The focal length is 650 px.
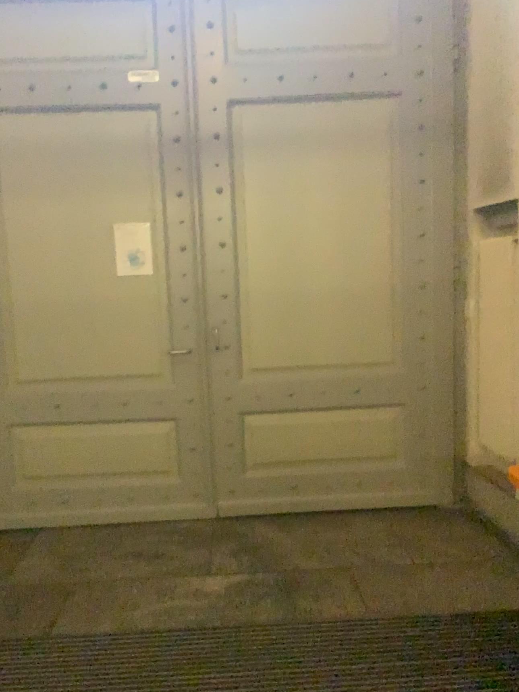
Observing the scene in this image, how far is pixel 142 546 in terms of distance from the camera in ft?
11.7

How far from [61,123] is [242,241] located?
124cm

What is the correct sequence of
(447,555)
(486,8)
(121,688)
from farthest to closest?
1. (486,8)
2. (447,555)
3. (121,688)

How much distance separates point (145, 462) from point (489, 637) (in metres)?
2.17

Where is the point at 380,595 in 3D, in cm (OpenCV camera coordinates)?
(55, 113, 295)

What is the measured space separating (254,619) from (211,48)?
302 cm

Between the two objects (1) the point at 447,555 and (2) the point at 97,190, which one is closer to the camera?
(1) the point at 447,555

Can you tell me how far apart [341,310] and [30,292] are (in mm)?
1856

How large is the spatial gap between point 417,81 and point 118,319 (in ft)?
7.31

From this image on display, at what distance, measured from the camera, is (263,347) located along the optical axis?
3.92 m

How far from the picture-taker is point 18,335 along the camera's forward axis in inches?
151

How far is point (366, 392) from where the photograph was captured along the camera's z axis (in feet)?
13.0

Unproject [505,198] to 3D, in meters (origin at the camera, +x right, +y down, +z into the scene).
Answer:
(1.30, -0.78, 3.45)

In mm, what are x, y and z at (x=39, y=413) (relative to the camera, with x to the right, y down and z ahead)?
(-1332, 410, 3906)

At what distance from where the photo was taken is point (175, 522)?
3915 mm

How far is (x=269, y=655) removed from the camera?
253 cm

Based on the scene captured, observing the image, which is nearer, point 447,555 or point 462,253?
point 447,555

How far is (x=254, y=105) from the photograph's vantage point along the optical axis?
3.75 m

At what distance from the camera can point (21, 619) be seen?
2.85m

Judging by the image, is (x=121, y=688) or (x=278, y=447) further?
(x=278, y=447)

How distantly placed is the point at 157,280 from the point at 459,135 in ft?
6.46

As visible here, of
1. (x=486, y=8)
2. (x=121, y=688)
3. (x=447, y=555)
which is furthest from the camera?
(x=486, y=8)

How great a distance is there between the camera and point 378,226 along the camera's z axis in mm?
3860
